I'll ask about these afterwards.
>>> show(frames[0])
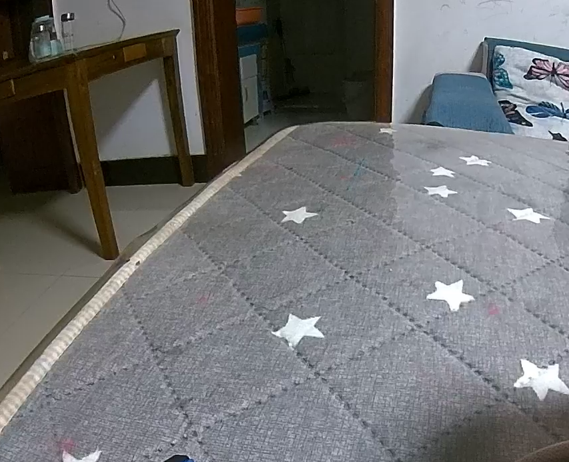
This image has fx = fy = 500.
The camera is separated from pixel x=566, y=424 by 0.15 metres.
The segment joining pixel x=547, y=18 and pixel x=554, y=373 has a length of 1.93 metres.
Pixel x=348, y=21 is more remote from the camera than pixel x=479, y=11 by 1.90 metres.
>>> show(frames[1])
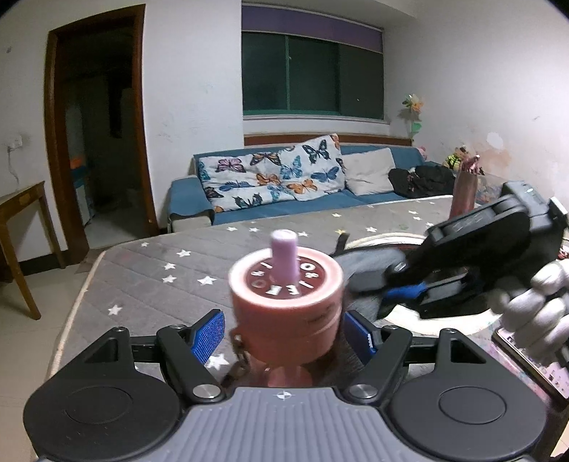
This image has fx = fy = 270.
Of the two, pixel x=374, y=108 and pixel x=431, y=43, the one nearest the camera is pixel x=431, y=43.
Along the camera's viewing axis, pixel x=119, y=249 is 0.51 metres out.
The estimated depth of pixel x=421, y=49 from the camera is 2.17 metres.
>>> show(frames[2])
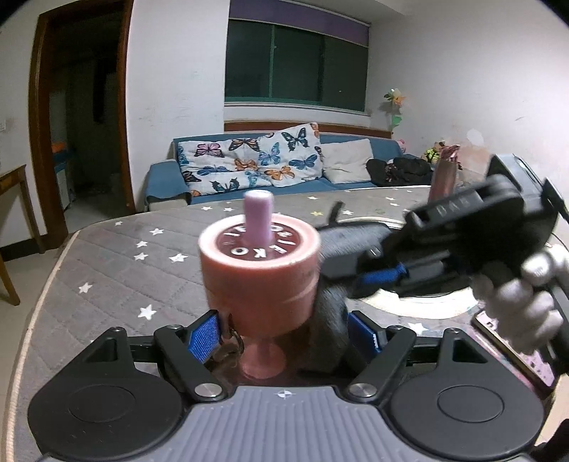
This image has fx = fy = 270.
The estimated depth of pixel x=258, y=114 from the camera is 2.35 metres.
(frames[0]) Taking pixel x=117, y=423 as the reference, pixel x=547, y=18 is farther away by 1.45 metres.
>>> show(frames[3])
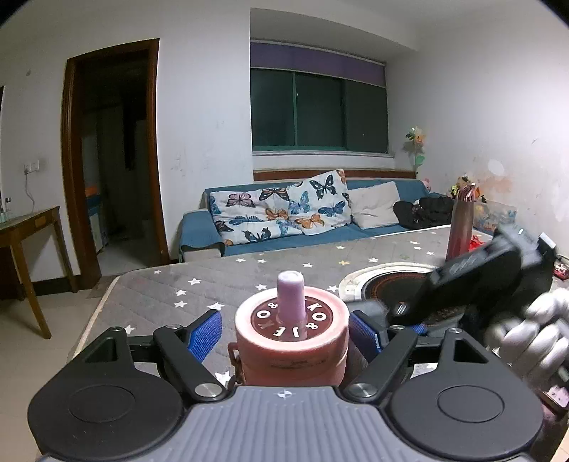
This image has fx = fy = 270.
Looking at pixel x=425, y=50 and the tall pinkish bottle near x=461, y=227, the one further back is pixel x=425, y=50.
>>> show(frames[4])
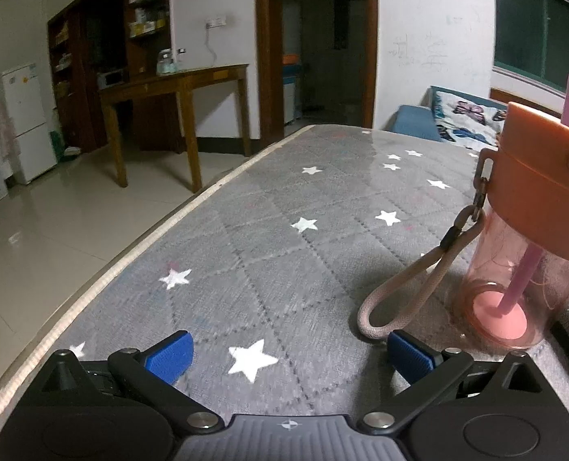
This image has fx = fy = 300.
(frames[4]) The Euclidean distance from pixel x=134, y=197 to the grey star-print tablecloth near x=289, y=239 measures 1.88 metres.
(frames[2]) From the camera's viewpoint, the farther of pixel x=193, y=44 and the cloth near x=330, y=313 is pixel x=193, y=44.
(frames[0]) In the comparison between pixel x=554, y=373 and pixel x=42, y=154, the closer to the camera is pixel x=554, y=373.
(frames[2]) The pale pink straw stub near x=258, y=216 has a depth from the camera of 0.15 metres.
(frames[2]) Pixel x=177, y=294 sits 0.31 metres from the camera.
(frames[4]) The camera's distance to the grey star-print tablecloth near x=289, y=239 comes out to 0.23 metres.
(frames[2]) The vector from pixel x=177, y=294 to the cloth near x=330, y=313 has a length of 0.22 metres.
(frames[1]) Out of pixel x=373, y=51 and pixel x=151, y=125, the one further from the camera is pixel x=373, y=51.
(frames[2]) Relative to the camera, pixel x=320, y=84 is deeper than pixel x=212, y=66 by 1.04 metres.
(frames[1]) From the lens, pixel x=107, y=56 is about 2.29 metres away.
